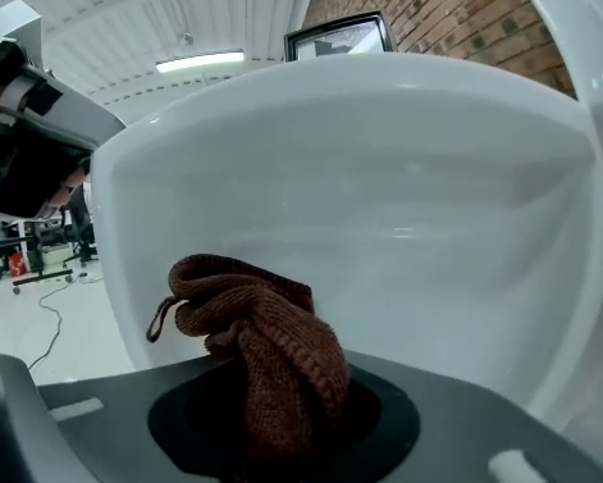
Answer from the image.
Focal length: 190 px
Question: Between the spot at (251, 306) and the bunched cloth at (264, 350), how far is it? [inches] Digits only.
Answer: 0.8

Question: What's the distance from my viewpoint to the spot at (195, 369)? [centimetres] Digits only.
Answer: 6.2

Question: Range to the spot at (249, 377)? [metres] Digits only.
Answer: 0.069

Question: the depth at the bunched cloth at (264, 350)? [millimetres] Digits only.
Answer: 70

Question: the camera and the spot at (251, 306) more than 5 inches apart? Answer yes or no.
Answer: no

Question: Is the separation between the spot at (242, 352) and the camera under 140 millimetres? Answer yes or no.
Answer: yes

